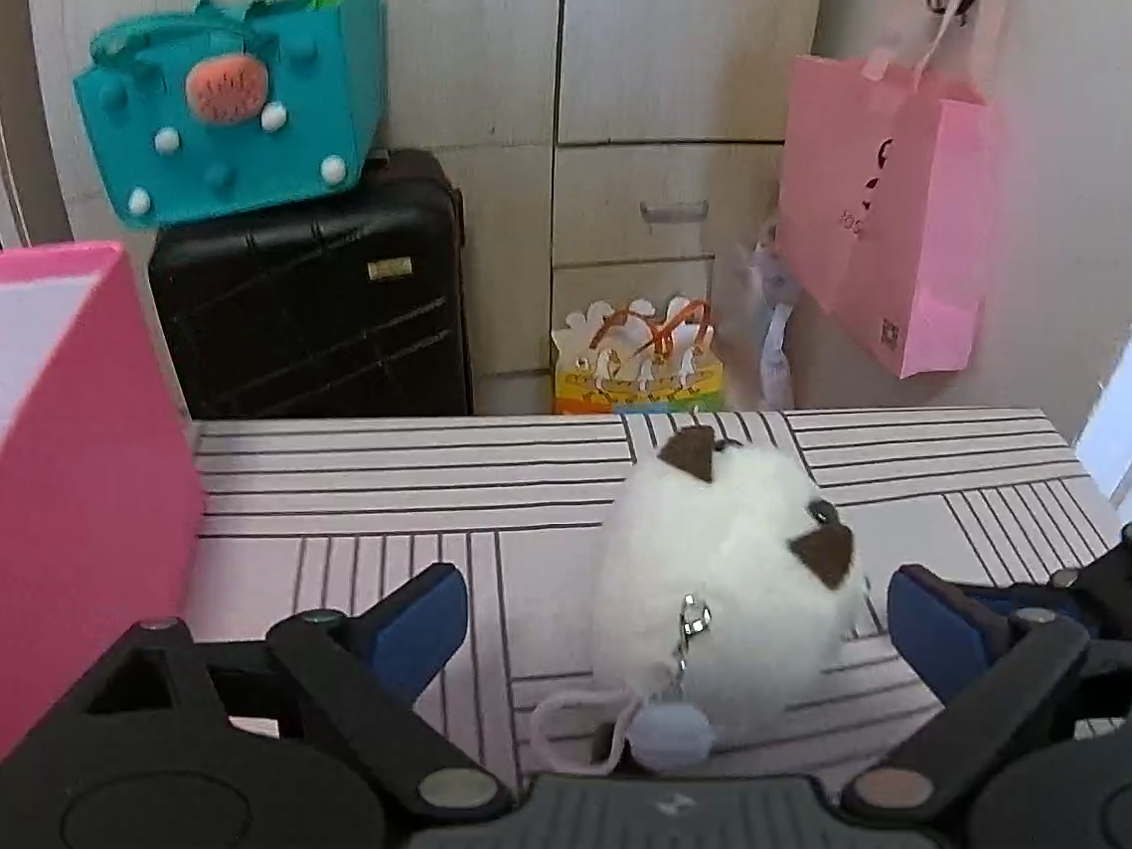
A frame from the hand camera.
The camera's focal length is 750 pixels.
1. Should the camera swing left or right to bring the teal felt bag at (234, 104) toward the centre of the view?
Left
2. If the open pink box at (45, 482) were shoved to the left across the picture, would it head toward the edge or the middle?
The edge
